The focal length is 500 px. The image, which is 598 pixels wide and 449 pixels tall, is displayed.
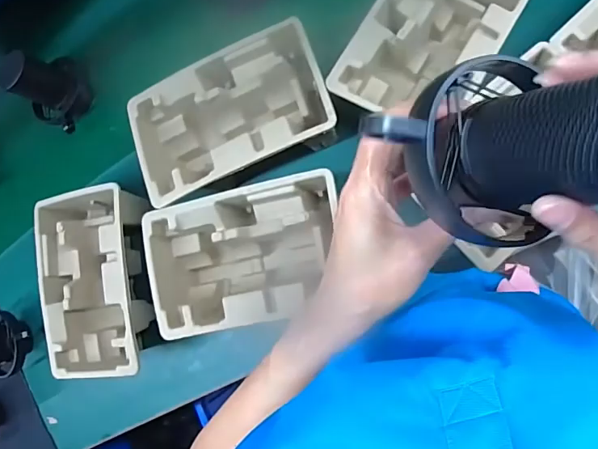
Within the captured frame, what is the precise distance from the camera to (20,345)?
65.5cm

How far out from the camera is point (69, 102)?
0.651m

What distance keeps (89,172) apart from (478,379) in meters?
0.642

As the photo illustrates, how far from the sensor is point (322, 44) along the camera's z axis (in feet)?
2.467

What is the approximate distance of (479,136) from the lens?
0.229m

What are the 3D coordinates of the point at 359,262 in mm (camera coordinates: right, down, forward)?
(34, 21, 277)

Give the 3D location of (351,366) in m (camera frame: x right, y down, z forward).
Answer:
(0.026, 0.071, 0.242)

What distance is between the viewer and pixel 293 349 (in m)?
0.301

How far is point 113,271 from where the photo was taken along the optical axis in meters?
0.557

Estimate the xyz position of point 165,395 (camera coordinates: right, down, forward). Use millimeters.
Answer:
(-198, 230, 657)

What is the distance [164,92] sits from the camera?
0.559m

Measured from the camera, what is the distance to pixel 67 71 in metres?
0.645

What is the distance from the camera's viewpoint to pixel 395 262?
27.4 cm

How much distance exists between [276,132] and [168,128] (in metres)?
0.164
